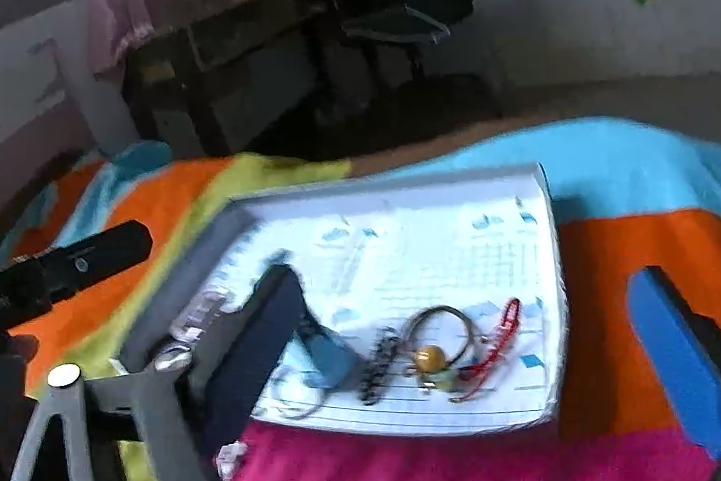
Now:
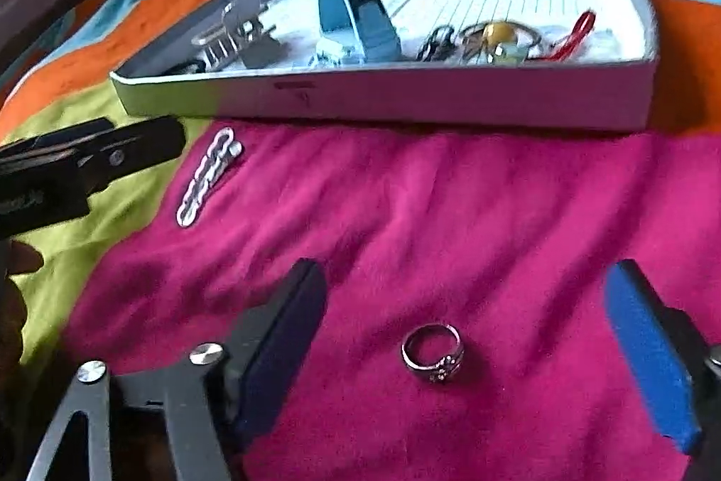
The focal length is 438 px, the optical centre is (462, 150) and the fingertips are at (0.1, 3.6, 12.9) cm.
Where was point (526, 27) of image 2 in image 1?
[461, 312]
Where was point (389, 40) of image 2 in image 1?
[340, 357]
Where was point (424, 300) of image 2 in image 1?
out of view
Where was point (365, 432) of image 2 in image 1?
out of view
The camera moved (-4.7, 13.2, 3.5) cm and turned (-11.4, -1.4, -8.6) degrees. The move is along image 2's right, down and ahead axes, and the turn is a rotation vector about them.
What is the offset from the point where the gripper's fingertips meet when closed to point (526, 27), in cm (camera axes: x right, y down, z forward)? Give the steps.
In image 1: (461, 312)
Lens distortion: too large to triangulate
Depth ≈ 26.7 cm
Right of the camera ≈ 4.1 cm
Down from the camera ≈ -7.8 cm
Offset = (right, down, depth) - fingertips = (4.1, -7.8, 26.7) - (0.1, 3.6, 12.9) = (4.0, -11.4, 13.8) cm
Would closing now pinch that exact spot? no
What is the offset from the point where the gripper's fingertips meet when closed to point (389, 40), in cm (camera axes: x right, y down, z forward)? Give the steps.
In image 1: (340, 357)
Lens distortion: too large to triangulate
Depth ≈ 23.4 cm
Right of the camera ≈ -4.0 cm
Down from the camera ≈ -6.1 cm
Offset = (right, down, depth) - fingertips = (-4.0, -6.1, 23.4) - (0.1, 3.6, 12.9) = (-4.1, -9.7, 10.5) cm
Would closing now pinch that exact spot? no
